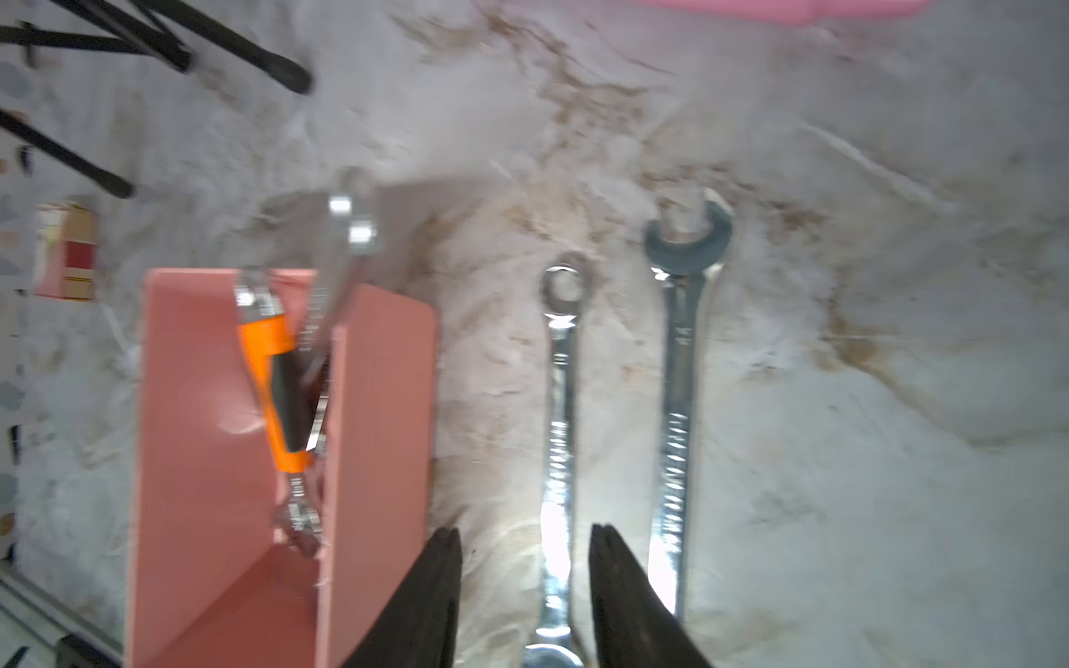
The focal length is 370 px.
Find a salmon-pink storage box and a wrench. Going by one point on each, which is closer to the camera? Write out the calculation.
Salmon-pink storage box: pixel (231, 602), depth ≈ 26.1 cm
Wrench: pixel (685, 265), depth ≈ 18.8 cm
Depths: 18.8 < 26.1
Closer: wrench
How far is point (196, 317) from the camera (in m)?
0.235
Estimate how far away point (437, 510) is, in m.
0.243
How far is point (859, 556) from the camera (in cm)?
16.1
